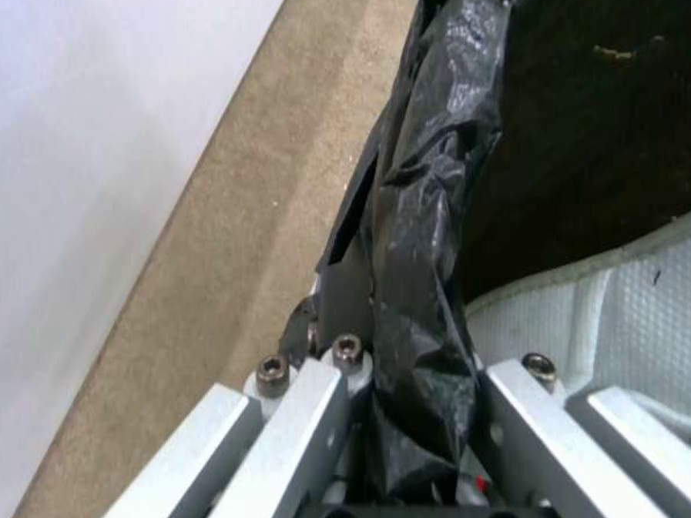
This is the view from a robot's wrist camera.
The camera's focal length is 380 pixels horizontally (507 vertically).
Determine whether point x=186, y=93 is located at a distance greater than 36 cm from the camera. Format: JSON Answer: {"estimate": true}
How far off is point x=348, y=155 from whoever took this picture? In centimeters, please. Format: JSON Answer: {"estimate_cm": 58.7}
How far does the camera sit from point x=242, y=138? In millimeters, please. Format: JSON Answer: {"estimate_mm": 577}
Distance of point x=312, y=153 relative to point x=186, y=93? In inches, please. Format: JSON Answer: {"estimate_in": 7.4}
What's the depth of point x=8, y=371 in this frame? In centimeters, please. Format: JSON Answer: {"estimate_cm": 32.4}
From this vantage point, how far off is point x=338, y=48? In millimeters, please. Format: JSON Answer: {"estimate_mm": 660}
